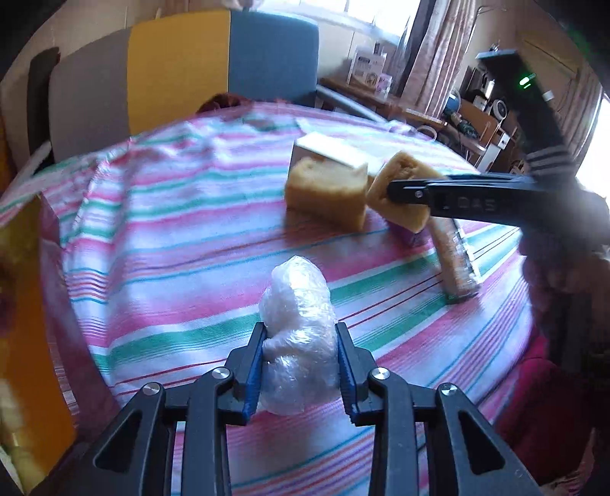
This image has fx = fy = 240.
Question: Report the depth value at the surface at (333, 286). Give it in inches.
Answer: Looks like 7.2 in.

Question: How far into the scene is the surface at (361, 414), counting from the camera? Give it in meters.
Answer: About 0.061 m.

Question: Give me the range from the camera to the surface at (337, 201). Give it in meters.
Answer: Roughly 0.198 m from the viewpoint.

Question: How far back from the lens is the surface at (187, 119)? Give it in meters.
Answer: Roughly 0.368 m from the viewpoint.

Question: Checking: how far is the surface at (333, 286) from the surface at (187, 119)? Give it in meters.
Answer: 0.445 m

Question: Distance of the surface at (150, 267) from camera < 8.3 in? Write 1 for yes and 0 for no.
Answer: 1

